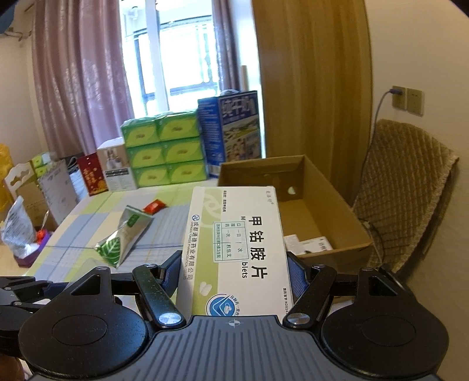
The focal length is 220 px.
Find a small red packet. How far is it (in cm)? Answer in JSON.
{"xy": [90, 167], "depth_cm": 70.7}
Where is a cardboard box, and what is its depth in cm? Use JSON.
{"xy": [313, 209], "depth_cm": 50.4}
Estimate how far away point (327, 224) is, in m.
0.416
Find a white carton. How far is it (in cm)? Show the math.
Pixel: (233, 268)
Opposite edges: (183, 251), (285, 254)
Span in pixels = √((285 − 183)² + (254 − 251)²) = 102 px
Real span ≈ 6.3 cm
Depth = focal length × real span ÷ span in pixels = 220 × 6.3 ÷ 102 = 13.6 cm
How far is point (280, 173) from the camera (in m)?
0.545
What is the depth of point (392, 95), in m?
0.605
